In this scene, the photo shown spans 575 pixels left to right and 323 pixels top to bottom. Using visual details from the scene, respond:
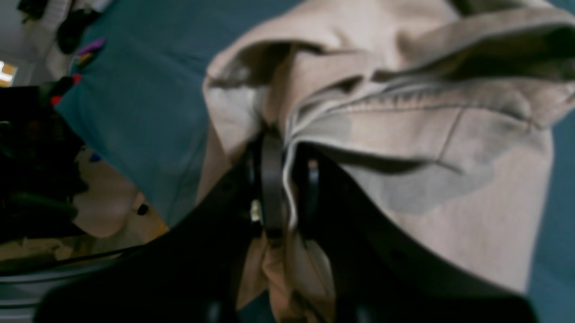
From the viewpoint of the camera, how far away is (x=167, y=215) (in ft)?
0.966

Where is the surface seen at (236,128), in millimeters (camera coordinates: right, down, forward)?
(-25, -16, 119)

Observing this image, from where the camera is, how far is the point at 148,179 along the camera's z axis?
322 millimetres

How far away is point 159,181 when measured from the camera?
1.020 ft

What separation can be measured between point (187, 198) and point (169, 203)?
3.1 cm

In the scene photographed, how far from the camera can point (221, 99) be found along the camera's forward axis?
0.385ft

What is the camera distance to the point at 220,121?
0.118 m

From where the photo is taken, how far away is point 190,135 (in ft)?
0.980

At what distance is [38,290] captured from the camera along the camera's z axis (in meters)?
0.231

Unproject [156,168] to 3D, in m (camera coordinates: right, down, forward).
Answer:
(-0.171, 0.009, 0.318)

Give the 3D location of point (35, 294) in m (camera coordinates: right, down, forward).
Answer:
(-0.239, 0.125, 0.227)

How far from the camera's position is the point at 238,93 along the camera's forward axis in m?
0.119

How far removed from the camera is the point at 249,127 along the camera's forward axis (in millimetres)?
119
